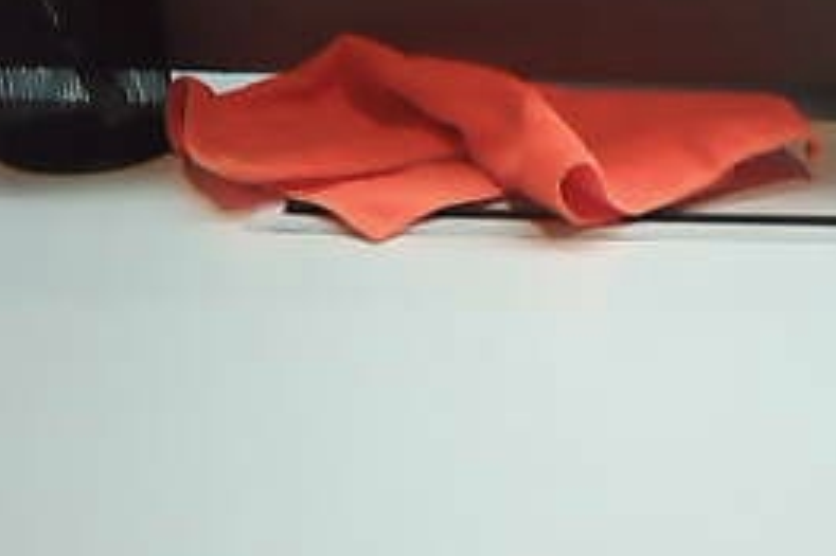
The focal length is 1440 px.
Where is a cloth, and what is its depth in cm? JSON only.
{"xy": [386, 138], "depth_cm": 66.5}
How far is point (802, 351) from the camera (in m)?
0.513
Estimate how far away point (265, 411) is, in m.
0.471
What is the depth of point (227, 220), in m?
0.614
